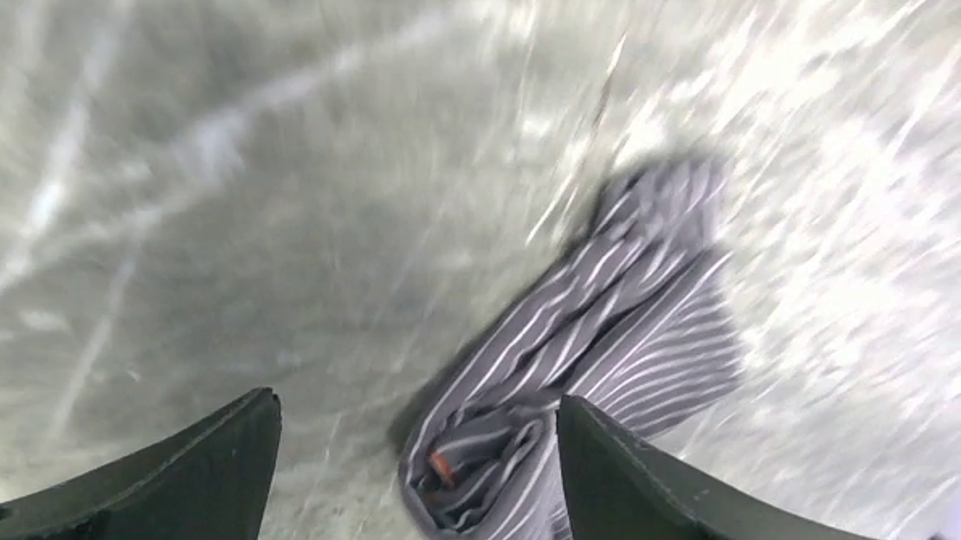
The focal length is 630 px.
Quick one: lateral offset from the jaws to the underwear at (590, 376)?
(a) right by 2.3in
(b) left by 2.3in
(a)
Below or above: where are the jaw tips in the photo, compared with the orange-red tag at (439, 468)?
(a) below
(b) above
(b)
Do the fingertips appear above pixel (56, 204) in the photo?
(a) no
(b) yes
(a)
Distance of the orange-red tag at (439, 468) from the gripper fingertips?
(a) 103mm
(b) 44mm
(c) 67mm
(c)
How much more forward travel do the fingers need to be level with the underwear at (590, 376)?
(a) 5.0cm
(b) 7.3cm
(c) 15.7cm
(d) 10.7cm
(a)
